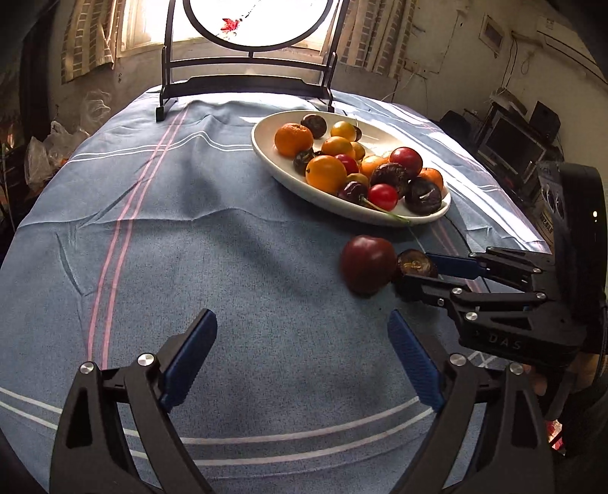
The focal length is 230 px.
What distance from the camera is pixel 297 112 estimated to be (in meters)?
0.313

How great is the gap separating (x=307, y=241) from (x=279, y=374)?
10.6 centimetres

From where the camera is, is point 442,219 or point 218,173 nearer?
point 218,173

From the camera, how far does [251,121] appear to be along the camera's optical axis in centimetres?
35.0

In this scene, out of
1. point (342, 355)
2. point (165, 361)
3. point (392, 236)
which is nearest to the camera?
point (165, 361)

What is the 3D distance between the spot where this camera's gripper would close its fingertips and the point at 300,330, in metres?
0.019

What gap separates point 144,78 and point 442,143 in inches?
50.76

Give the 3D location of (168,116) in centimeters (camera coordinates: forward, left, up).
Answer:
(32.6, 24.3, 24.3)

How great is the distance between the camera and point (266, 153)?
0.784 ft

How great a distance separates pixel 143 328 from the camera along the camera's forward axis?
0.385 ft

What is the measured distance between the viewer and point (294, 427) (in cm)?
10.1

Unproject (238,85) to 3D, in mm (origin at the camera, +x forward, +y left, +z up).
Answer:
(381, 129, 336)

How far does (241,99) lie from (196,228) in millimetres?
386

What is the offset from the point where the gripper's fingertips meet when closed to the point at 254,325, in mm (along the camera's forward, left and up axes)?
(7, 29, -12)

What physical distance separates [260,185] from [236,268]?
102 millimetres

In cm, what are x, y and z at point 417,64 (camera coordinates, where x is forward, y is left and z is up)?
(90.8, -66.8, 106.9)

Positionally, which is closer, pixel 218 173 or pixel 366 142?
pixel 218 173

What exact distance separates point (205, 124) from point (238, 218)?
20.1 cm

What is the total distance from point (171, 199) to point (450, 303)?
239mm

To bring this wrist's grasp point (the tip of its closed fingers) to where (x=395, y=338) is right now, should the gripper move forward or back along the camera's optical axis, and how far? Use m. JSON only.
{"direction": "back", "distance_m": 0.028}

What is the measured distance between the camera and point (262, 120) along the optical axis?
26.3 centimetres

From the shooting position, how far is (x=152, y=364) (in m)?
0.062

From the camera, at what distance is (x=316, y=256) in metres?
0.181

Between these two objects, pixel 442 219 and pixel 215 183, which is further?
pixel 442 219

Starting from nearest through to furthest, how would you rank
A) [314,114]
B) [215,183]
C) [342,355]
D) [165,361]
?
[165,361], [342,355], [215,183], [314,114]

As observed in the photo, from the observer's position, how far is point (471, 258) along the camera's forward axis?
0.155 m

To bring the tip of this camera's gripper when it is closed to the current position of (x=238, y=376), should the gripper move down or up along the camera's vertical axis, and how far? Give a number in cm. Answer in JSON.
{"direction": "down", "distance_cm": 3.7}
